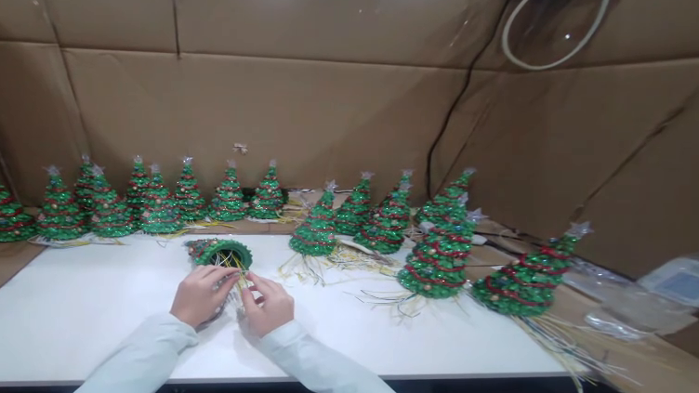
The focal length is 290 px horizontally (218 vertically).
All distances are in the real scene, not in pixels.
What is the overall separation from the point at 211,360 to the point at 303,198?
821mm

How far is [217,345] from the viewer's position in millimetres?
306

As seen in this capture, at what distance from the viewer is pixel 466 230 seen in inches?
21.37

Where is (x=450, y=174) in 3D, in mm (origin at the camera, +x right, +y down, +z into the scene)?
(259, -71, 1018)

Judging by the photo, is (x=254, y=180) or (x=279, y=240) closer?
(x=279, y=240)

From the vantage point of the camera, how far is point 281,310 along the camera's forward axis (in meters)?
0.325

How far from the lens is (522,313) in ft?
1.786

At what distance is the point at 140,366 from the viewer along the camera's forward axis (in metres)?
0.215

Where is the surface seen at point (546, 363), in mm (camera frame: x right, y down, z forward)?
(257, 298, 449)

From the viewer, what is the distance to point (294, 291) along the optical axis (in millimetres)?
473

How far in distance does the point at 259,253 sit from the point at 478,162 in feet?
2.109

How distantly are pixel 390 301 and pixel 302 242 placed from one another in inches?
8.84

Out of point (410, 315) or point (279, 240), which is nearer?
point (410, 315)

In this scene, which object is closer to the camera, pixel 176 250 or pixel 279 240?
pixel 176 250

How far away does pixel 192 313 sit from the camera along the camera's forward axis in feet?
0.985

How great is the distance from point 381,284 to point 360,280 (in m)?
0.037

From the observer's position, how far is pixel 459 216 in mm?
628

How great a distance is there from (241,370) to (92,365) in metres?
0.184

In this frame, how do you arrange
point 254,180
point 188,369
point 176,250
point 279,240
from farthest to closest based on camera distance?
point 254,180 > point 279,240 > point 176,250 > point 188,369

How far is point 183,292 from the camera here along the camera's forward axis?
316mm

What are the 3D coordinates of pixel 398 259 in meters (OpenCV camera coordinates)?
(0.101, 0.179, 0.678)

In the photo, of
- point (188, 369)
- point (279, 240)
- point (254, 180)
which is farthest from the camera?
point (254, 180)

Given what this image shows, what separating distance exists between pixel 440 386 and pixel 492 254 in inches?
23.22
